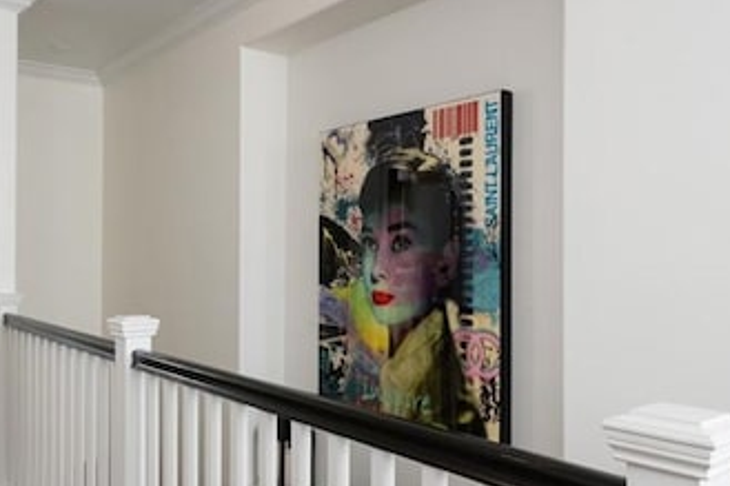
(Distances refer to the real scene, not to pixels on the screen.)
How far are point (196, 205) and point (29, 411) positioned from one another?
145cm

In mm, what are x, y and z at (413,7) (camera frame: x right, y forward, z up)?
(198, 3103, 1006)

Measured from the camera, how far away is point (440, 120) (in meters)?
2.88

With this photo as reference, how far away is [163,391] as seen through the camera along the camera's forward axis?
1992 millimetres

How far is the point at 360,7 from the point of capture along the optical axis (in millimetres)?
3130

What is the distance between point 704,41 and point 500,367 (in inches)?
49.0

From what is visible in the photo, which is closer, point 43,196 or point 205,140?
point 205,140

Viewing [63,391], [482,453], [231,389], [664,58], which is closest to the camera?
[482,453]

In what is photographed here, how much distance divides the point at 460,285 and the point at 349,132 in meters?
0.96

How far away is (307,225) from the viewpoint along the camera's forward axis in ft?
11.8

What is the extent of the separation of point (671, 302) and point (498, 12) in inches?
52.6

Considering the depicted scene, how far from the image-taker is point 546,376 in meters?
2.55

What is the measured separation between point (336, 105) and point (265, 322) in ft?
3.80

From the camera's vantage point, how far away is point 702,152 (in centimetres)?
192

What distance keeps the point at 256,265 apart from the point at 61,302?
2019 millimetres

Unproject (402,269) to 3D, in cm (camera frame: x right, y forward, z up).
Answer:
(15, 300, -11)

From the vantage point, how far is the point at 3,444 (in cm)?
332

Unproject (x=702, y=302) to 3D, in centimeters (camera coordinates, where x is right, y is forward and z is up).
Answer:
(86, 191, -16)

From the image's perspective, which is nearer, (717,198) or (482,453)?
(482,453)

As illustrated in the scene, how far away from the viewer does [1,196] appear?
3511mm

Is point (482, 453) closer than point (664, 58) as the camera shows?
Yes

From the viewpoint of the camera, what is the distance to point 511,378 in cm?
264

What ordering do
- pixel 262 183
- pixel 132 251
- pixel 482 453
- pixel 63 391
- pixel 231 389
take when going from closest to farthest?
pixel 482 453 < pixel 231 389 < pixel 63 391 < pixel 262 183 < pixel 132 251
